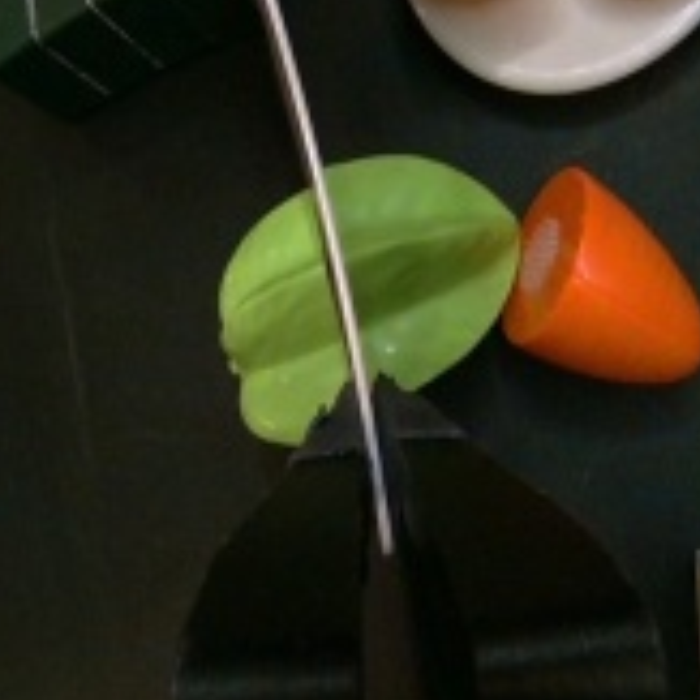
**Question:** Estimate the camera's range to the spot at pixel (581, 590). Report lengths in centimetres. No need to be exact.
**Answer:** 8

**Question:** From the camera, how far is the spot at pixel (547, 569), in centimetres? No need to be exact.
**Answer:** 9

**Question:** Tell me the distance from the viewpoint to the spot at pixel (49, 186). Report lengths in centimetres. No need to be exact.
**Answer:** 24

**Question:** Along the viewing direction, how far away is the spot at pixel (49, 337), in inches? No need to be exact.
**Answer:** 9

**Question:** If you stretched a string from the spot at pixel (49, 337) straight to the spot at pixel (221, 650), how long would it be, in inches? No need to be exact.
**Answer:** 7

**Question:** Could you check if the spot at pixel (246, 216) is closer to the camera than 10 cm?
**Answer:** nope

